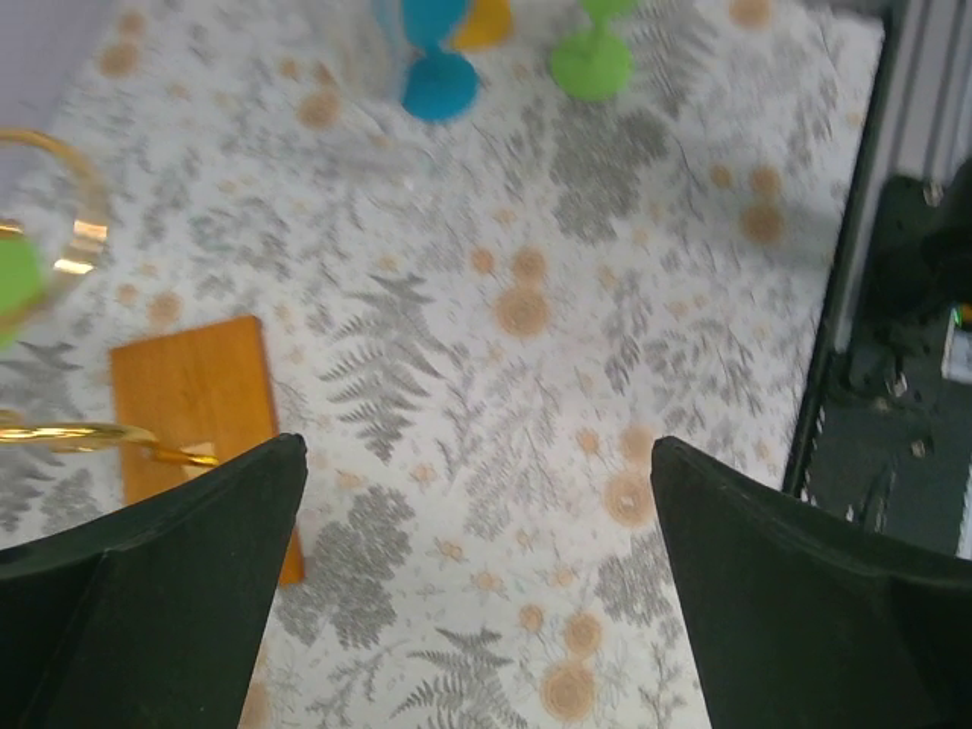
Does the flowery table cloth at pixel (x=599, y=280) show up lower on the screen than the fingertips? No.
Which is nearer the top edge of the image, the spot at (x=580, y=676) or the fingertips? The fingertips.
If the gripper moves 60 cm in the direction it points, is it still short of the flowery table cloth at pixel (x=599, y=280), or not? No.
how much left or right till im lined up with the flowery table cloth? Right by 9.6 cm.
